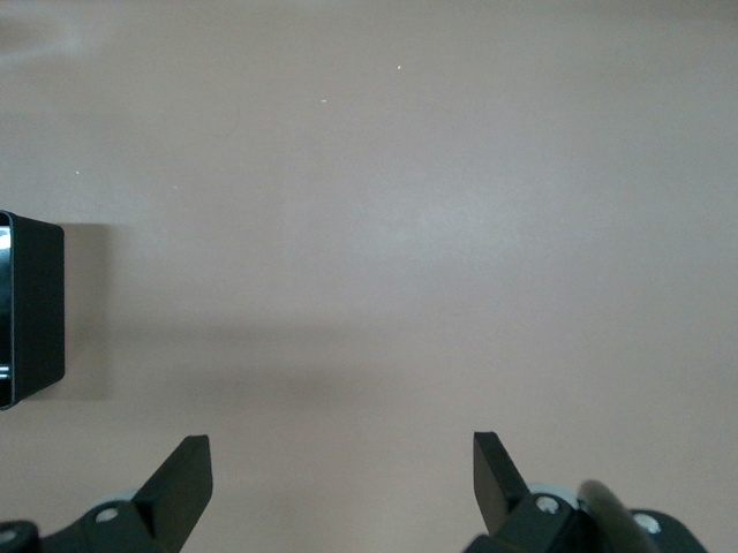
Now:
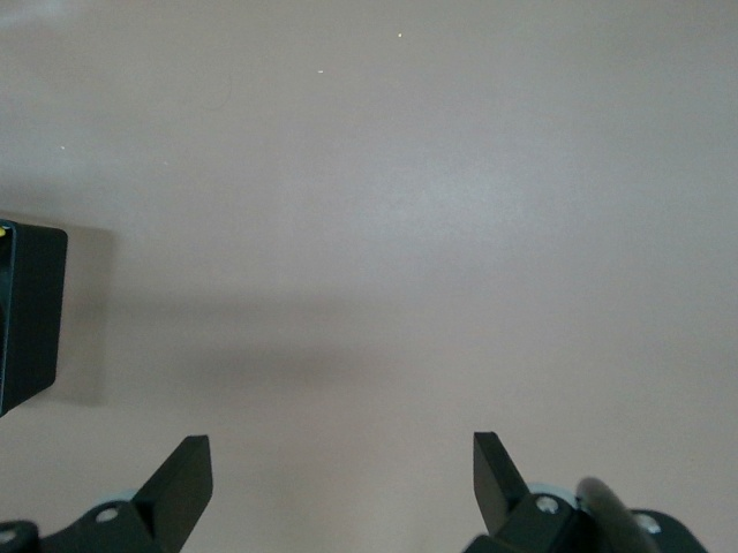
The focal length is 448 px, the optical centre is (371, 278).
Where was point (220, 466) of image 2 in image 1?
[223, 482]
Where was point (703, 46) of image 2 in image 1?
[685, 78]
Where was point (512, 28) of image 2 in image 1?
[506, 60]
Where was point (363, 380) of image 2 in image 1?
[364, 397]
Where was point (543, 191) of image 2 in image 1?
[537, 214]
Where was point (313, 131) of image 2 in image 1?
[317, 157]
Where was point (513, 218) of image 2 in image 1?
[509, 239]
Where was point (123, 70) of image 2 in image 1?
[137, 99]
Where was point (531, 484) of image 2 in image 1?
on the gripper
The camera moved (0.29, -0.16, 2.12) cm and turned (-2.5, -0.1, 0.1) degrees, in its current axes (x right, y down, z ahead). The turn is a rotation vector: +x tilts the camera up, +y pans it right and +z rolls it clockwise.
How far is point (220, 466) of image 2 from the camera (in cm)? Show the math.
Match in image 1: (223, 482)
Lens distortion: small
Without the rotation = (223, 482) rotated by (2.5, 0.1, -0.1) degrees = (227, 459)
Parallax in x = 227 - 220 = 7 px, too small to triangulate
Estimated depth ≈ 63.1 cm
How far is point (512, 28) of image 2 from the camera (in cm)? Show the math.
Match in image 1: (506, 60)
Lens distortion: small
Without the rotation = (506, 60) rotated by (2.5, 0.1, -0.1) degrees = (510, 35)
Parallax in y = 35 - 28 = 7 px, too small to triangulate
Estimated depth ≈ 57.5 cm
